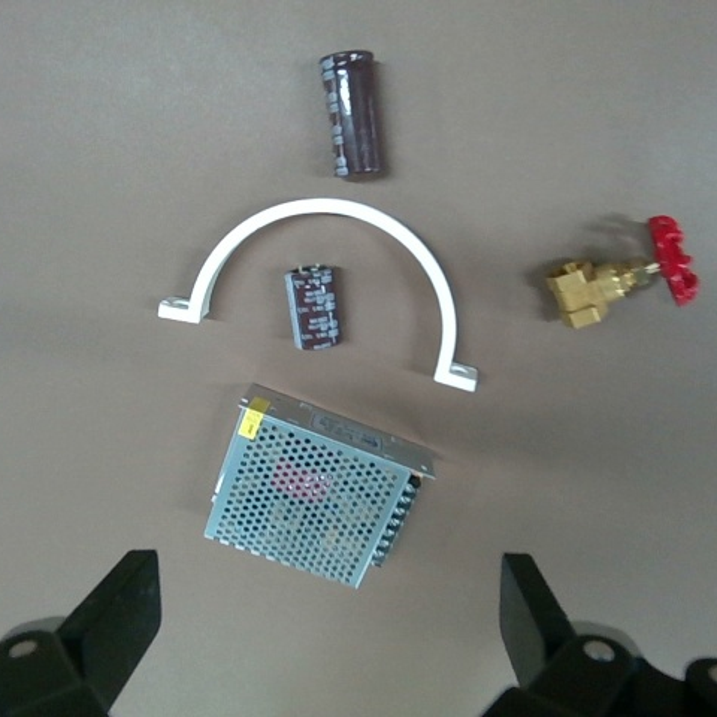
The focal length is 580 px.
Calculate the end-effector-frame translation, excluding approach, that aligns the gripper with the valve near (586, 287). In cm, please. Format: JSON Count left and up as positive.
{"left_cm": -13.7, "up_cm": 9.2}
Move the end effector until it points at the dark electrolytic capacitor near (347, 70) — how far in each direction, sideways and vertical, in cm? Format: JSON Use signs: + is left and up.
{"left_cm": 0.0, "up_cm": 20.3}
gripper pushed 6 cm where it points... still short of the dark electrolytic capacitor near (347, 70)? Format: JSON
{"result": true}
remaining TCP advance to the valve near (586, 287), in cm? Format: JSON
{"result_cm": 17.7}
